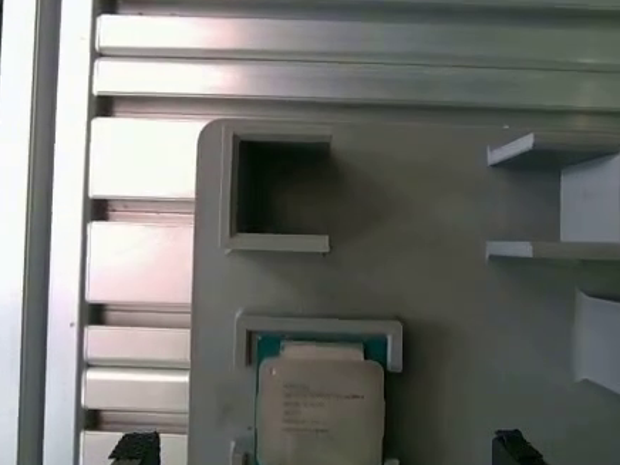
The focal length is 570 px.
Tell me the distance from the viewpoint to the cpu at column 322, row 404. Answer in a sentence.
The cpu at column 322, row 404 is at a depth of 19.2 cm.
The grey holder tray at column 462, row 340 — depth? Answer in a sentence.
The distance between the camera and the grey holder tray at column 462, row 340 comes out to 21.0 cm.
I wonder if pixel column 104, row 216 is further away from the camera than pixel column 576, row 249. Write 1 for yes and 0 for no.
1
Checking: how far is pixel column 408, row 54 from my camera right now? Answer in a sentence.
The distance between the lens and pixel column 408, row 54 is 21.8 cm.
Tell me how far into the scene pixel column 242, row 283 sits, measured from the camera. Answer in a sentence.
In camera coordinates, pixel column 242, row 283 has a depth of 20.7 cm.
